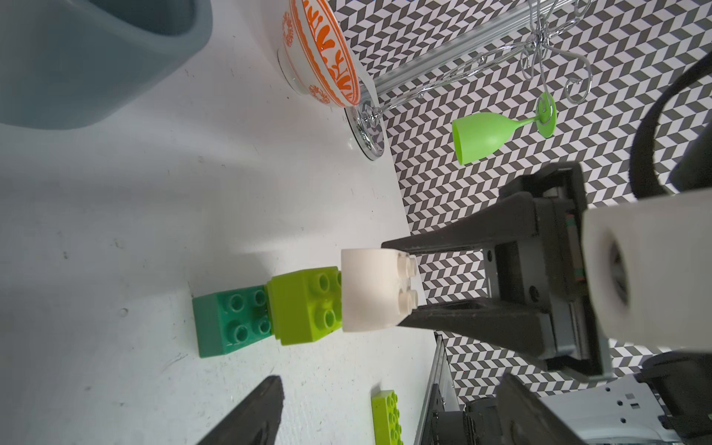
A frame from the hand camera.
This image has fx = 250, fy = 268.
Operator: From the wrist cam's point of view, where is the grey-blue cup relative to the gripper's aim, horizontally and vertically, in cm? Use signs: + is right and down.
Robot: (-8.5, -10.0)
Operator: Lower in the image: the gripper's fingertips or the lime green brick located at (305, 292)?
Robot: the gripper's fingertips
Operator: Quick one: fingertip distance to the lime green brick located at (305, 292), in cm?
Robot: 6.5
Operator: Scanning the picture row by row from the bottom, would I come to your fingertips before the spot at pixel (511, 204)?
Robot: yes
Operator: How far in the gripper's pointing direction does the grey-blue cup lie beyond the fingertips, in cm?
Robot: 2.5
